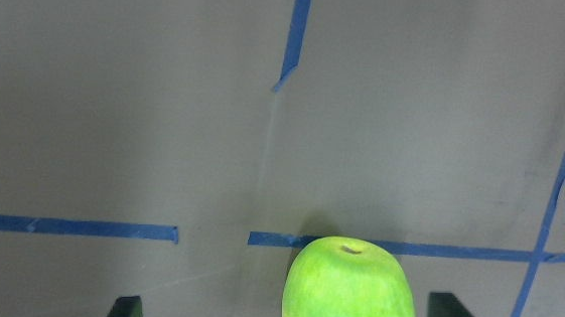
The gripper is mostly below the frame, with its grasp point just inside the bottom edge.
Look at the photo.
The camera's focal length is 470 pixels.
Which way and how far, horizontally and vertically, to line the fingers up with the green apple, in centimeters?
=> Right: 4.6 cm, then down: 5.5 cm
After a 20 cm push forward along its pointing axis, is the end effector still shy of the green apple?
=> No
